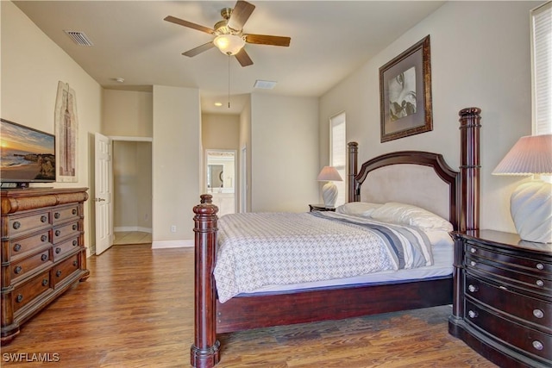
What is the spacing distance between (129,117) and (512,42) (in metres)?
5.50

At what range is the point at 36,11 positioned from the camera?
9.07ft

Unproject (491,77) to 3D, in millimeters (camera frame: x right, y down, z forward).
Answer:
(1735, -855, 2211)

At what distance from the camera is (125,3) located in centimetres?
262

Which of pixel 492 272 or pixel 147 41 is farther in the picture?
pixel 147 41

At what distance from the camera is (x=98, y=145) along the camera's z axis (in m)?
4.53

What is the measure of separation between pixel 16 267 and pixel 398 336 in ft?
9.82

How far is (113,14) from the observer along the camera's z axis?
9.13ft

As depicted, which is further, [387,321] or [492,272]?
[387,321]

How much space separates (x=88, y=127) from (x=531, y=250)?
18.0 ft

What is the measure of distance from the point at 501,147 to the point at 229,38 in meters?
2.51

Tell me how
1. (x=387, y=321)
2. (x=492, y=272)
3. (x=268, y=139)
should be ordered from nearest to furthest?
(x=492, y=272) < (x=387, y=321) < (x=268, y=139)

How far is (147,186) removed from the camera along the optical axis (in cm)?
664

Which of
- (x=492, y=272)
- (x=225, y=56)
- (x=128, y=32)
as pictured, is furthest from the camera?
(x=225, y=56)

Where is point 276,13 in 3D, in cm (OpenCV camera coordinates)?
(0, -171, 274)

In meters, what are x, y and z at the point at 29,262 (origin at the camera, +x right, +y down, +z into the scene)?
(-2.06, 0.66, 2.29)

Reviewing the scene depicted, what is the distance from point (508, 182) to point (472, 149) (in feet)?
1.13

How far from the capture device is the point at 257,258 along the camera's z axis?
5.84ft

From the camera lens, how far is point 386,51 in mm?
3477

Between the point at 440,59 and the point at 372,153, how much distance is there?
56.2 inches

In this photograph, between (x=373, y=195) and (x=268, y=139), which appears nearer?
(x=373, y=195)

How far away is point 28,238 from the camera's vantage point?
2.28m

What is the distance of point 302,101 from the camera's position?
557 cm
